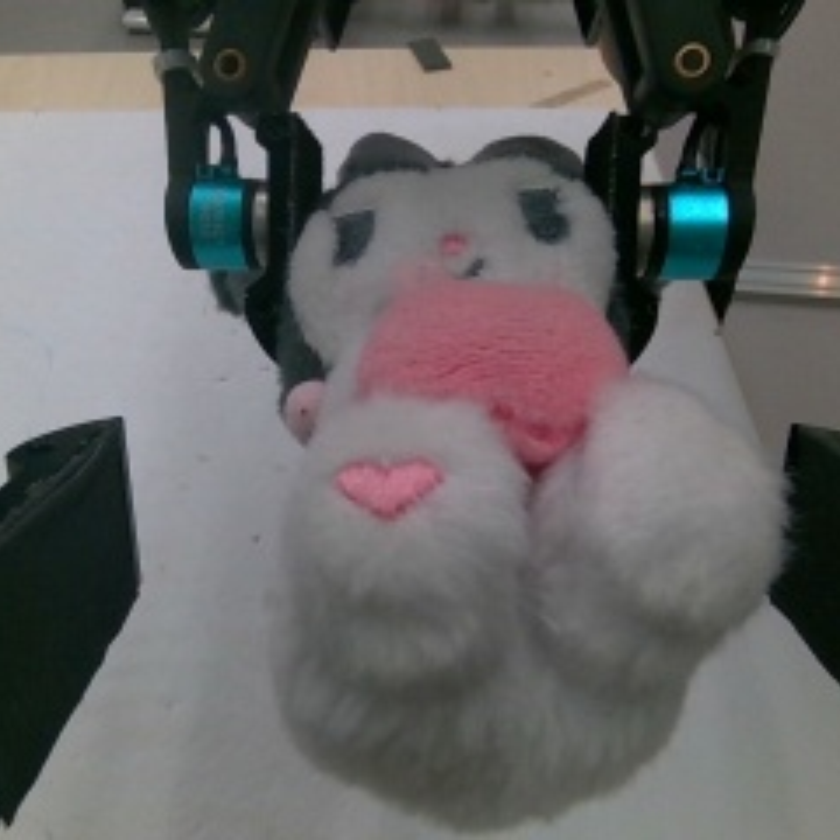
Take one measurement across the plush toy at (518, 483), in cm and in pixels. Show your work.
True size ≈ 3.9 cm
Endpoints: (297, 474), (780, 495)
Size in pixels = sqrt((780 - 297)^2 + (495 - 474)^2) = 483 px
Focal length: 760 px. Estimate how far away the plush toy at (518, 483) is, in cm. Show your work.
Depth = focal length * true size / size in pixels = 760 * 3.9 / 483 = 6.1 cm
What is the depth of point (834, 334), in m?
1.257
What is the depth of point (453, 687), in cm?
6.2
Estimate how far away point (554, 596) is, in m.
0.062
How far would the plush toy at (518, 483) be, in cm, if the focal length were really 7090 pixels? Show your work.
Depth = focal length * true size / size in pixels = 7090 * 3.9 / 483 = 57.2 cm
